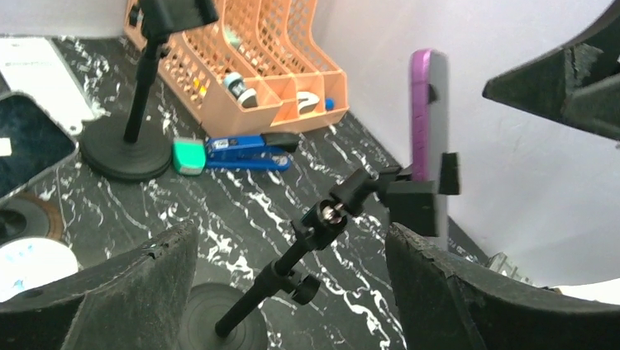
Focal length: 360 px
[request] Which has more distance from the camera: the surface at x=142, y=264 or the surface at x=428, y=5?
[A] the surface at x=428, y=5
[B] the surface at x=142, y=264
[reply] A
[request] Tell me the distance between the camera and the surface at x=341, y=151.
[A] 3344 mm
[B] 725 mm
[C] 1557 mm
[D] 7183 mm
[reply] B
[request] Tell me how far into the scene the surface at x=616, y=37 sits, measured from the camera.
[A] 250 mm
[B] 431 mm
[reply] A
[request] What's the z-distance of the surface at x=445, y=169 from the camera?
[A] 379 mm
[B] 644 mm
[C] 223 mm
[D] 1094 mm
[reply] C
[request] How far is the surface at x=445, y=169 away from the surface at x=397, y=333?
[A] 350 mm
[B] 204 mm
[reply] A
